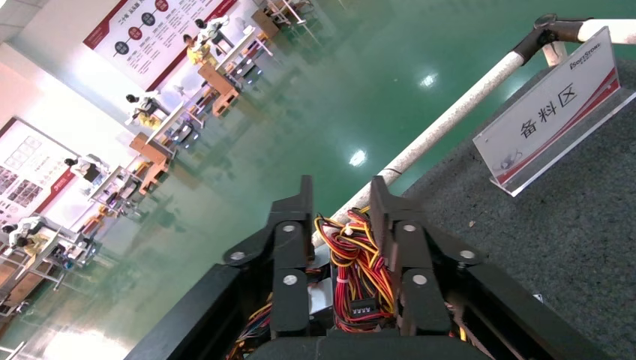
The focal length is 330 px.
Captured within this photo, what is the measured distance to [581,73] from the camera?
39.7cm

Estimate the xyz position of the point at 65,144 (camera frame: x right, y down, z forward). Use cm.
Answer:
(-520.5, -79.9, 661.8)

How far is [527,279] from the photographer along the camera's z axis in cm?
34.7

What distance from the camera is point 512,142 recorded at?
0.402 metres

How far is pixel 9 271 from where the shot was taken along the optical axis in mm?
6190

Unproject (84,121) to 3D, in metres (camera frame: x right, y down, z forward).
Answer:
(-4.855, -1.267, 6.667)

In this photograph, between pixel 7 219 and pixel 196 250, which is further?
pixel 7 219

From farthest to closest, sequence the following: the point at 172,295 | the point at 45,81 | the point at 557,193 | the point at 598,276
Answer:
the point at 45,81 → the point at 172,295 → the point at 557,193 → the point at 598,276

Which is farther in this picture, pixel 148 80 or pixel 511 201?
pixel 148 80

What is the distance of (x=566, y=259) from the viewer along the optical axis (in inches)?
13.24

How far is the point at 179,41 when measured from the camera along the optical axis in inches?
281.36

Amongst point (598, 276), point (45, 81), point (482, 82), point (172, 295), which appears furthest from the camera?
point (45, 81)

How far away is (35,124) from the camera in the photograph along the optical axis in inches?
249.36

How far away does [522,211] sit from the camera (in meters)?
0.400

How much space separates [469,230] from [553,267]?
106 mm

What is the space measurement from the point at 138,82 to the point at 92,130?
1.379m

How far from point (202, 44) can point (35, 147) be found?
387.2 centimetres

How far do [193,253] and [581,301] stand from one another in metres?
3.611

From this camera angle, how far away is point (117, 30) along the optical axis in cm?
664.9

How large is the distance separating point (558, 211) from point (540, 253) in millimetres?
58

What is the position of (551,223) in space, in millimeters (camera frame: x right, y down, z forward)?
(264, 45, 369)

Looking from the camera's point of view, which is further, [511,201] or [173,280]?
[173,280]

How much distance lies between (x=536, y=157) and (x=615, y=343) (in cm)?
22.8
